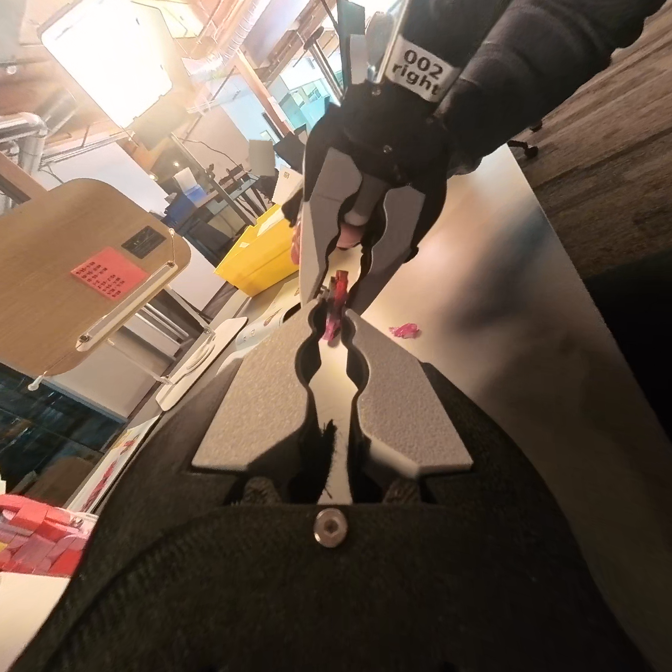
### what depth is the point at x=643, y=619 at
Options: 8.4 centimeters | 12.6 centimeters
8.4 centimeters

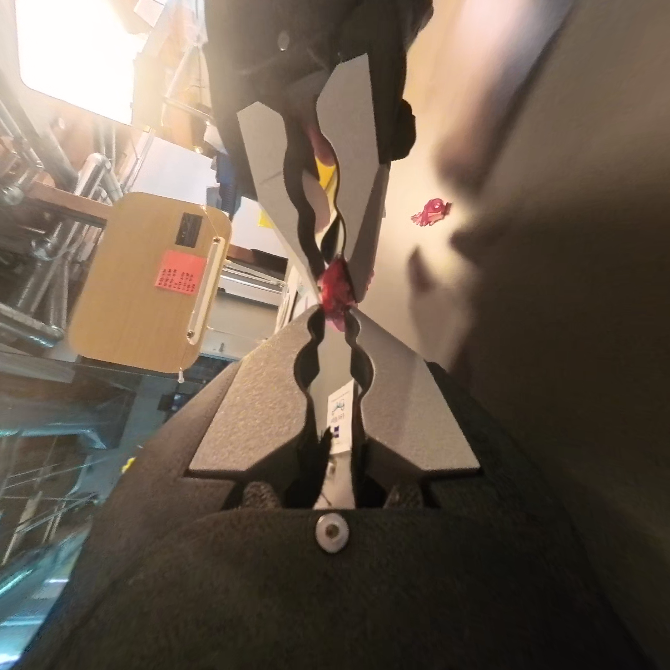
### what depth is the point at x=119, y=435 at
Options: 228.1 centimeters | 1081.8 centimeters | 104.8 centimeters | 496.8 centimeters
496.8 centimeters

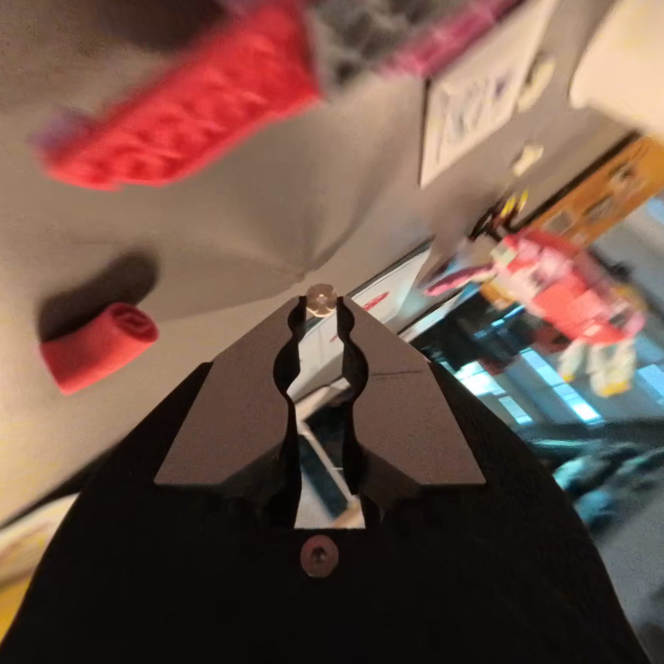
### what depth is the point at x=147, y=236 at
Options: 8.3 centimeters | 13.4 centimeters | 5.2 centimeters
8.3 centimeters

